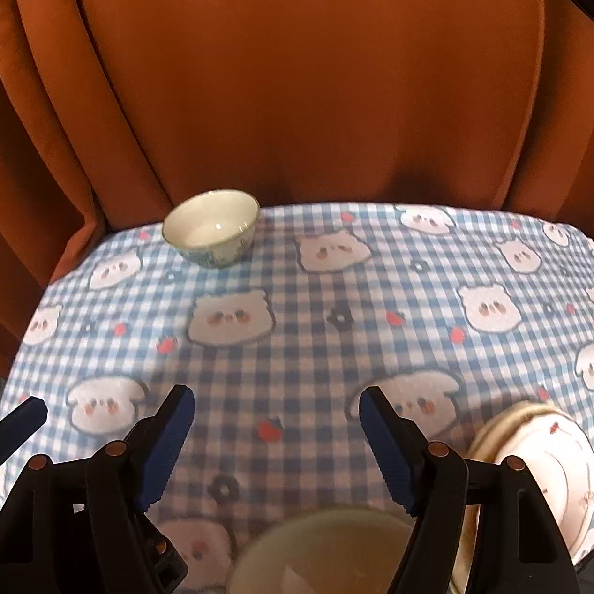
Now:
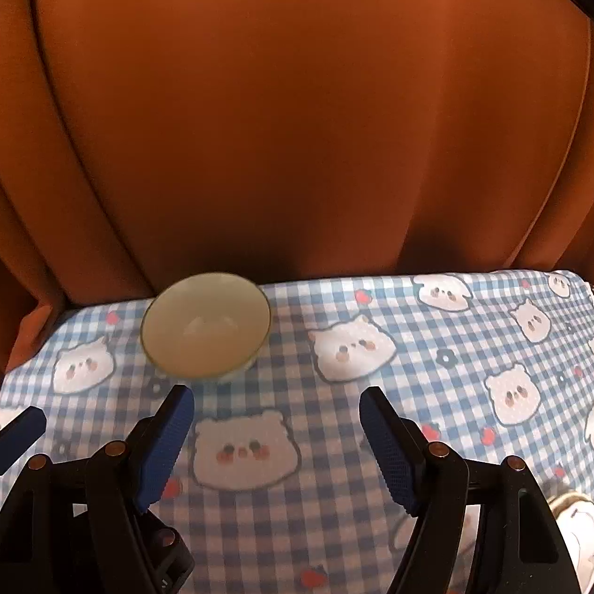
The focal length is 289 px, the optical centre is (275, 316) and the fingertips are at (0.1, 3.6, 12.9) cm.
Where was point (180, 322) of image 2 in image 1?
[193, 224]
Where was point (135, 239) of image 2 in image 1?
[163, 168]
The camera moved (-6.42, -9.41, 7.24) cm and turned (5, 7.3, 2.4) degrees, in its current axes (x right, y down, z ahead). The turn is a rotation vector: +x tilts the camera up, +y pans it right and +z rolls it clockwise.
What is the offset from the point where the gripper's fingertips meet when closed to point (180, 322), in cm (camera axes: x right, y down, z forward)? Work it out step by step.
Same point in image 1: (193, 224)
Lens distortion: too large to triangulate
Estimated depth: about 29.3 cm
Right of the camera: about -10.0 cm
Down from the camera: about 0.6 cm
Offset = (right, down, depth) - fingertips = (-10.0, 0.6, 29.3) - (0.1, 3.6, 12.9) = (-10.1, -3.0, 16.4) cm
Is that point where the fingertips would close? no
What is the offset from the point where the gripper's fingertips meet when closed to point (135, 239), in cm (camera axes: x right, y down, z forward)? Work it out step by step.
Same point in image 1: (163, 168)
Lens distortion: too large to triangulate
Estimated depth: about 29.8 cm
Right of the camera: about -16.2 cm
Down from the camera: about -9.0 cm
Offset = (right, down, depth) - fingertips = (-16.2, -9.0, 29.8) - (0.1, 3.6, 12.9) = (-16.3, -12.6, 16.9) cm
Is that point where the fingertips would close? no
